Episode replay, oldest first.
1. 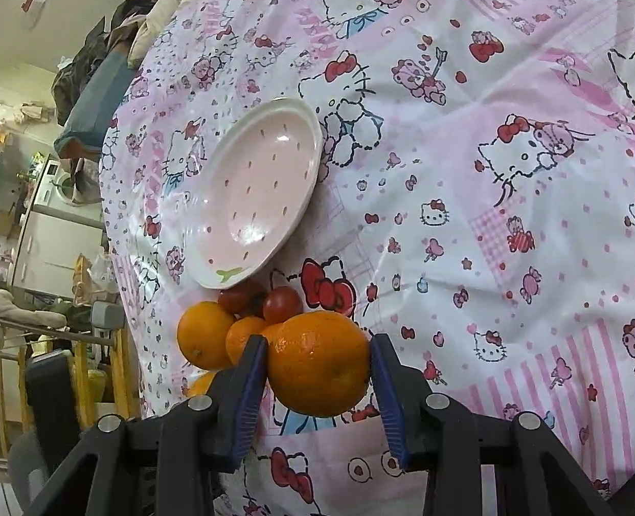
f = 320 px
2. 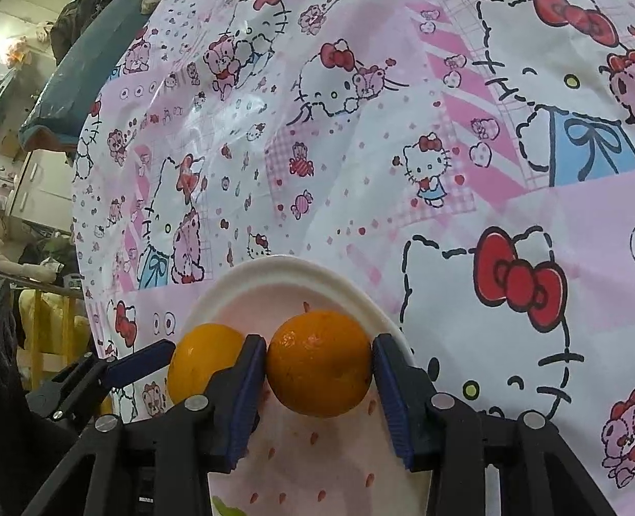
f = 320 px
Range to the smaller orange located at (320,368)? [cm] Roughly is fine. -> 11 cm.
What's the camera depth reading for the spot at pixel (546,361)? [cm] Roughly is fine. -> 9 cm.
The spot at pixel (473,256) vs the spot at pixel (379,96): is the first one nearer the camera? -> Yes.
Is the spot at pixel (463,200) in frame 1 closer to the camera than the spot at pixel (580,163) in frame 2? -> No.
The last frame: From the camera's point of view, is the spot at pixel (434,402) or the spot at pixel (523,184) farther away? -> The spot at pixel (523,184).
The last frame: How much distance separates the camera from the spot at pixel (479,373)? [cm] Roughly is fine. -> 11 cm.
